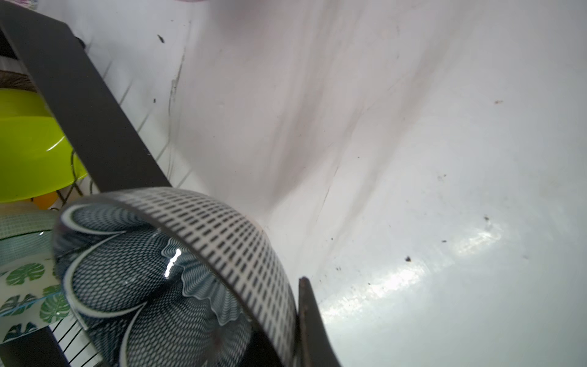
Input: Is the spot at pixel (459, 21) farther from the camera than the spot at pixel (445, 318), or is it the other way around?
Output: Out of the spot at pixel (459, 21) and the spot at pixel (445, 318), the one further from the camera is the spot at pixel (445, 318).
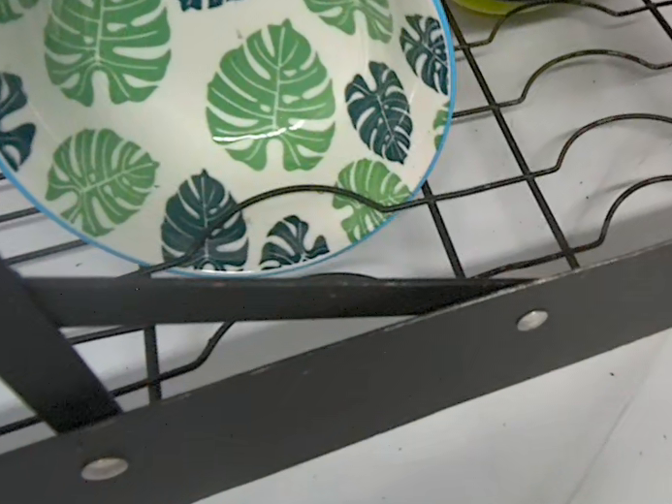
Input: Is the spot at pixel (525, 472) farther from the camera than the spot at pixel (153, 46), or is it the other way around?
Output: Out of the spot at pixel (525, 472) and the spot at pixel (153, 46), the one further from the camera is the spot at pixel (153, 46).
